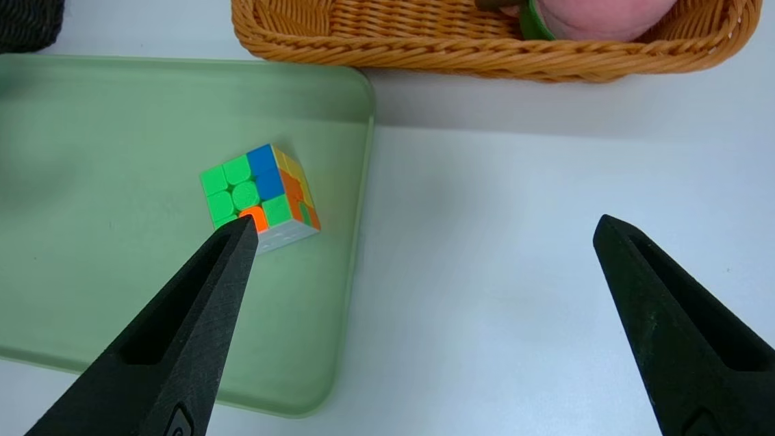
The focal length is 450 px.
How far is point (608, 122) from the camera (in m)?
0.314
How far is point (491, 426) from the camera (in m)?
0.305
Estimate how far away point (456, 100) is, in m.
0.336
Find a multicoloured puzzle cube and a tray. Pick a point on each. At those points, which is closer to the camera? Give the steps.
Multicoloured puzzle cube: pixel (255, 185), depth ≈ 29.2 cm
Tray: pixel (97, 132), depth ≈ 38.8 cm
Compare the depths: 29.2 < 38.8
Closer: multicoloured puzzle cube
